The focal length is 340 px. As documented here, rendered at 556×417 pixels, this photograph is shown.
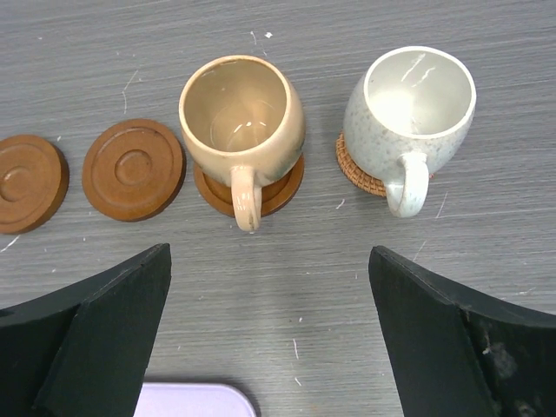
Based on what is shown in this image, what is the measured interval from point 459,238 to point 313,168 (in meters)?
0.15

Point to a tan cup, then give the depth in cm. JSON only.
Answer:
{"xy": [241, 117], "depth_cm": 31.2}

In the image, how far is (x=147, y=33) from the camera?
40.1 centimetres

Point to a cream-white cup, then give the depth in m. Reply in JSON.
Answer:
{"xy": [410, 113], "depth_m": 0.303}

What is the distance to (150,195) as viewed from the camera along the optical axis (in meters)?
0.34

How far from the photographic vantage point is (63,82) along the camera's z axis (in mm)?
397

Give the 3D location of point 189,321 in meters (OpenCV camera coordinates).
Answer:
(-0.077, 0.100, 0.312)

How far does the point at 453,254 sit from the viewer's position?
0.984 feet

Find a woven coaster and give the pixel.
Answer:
[352, 169]

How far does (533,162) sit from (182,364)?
0.37 metres

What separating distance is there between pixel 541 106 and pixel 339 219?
0.22m

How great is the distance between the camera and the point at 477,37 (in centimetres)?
35.0

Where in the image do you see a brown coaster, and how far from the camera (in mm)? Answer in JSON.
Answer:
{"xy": [287, 186], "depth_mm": 322}

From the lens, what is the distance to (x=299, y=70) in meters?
0.36

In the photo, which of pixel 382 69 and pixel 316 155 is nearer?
pixel 382 69

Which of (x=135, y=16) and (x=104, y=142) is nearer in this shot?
(x=104, y=142)

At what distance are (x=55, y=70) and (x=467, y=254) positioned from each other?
48.9 cm

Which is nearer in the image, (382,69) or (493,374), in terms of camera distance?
(493,374)

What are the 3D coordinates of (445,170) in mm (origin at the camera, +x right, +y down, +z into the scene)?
(162, -39, 320)

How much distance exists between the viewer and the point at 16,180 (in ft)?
1.19

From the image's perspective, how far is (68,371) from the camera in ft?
0.25
